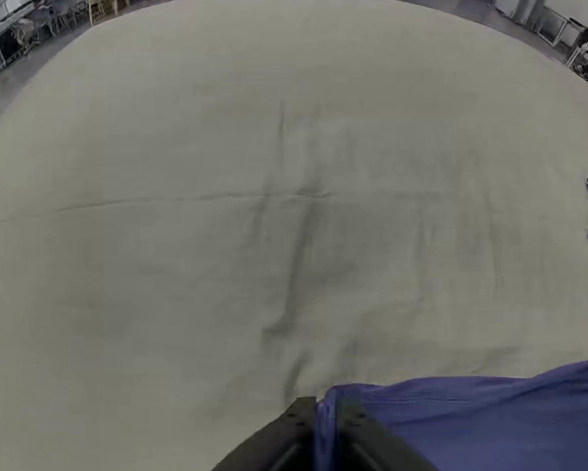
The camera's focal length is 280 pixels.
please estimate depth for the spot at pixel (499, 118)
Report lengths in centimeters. Approximately 31.5 cm.
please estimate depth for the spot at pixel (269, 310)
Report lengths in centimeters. Approximately 18.4 cm.
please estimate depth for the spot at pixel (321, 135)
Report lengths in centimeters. Approximately 27.3 cm.
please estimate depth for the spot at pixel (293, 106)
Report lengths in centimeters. Approximately 30.1 cm.
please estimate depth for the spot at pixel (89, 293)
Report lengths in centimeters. Approximately 19.3 cm.
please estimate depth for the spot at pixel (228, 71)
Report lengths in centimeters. Approximately 35.4 cm.
